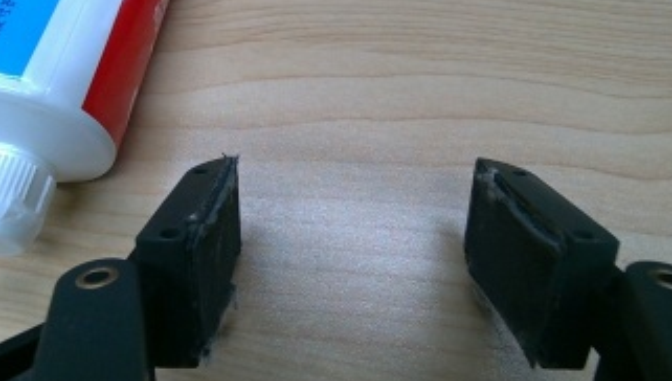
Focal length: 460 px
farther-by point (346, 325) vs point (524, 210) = 2.2 centimeters
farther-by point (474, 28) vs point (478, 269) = 4.5 centimeters
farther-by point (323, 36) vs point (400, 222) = 2.7 centimeters
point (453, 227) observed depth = 11.5 centimeters
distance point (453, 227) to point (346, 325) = 3.6 centimeters
